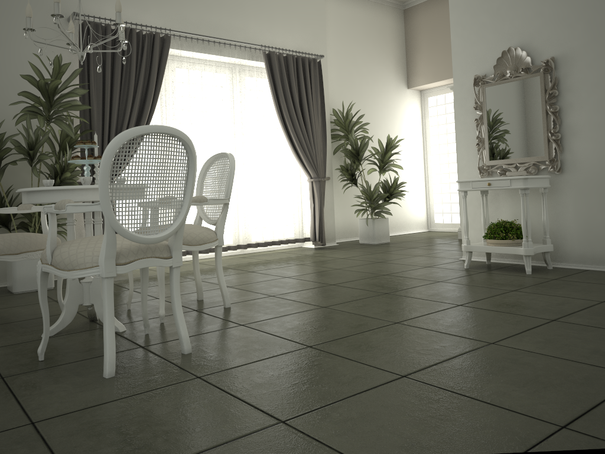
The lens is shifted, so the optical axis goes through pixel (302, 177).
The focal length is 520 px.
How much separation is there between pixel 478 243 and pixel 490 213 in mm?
462

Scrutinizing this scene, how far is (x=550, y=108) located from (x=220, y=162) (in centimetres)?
293

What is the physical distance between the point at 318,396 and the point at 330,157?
226 inches

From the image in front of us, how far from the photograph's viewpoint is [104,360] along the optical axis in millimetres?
2196

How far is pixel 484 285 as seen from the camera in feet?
12.6

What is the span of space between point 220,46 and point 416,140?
4.18m

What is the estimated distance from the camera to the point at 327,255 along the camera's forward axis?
6.21 metres

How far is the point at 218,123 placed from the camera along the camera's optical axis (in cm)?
631

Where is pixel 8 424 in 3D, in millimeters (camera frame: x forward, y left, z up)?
(1749, 986, -828)

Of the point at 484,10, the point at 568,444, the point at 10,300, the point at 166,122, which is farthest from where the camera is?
the point at 166,122

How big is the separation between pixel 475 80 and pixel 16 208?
13.7 ft

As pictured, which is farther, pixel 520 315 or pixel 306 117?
pixel 306 117

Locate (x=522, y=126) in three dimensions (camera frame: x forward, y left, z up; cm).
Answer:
(476, -201, 46)

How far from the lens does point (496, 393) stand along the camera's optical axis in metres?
1.83

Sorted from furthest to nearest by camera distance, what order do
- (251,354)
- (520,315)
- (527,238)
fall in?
(527,238) → (520,315) → (251,354)

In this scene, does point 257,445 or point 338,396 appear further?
point 338,396

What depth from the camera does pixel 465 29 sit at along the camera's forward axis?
17.4 ft

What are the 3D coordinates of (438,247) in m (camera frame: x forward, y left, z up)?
(6.56, -1.71, -0.88)

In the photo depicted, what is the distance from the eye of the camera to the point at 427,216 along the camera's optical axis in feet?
30.3

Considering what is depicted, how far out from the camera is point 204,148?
6168 mm

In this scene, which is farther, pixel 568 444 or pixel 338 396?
pixel 338 396

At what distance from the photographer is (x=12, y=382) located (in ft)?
7.14

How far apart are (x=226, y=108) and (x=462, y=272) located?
346 cm
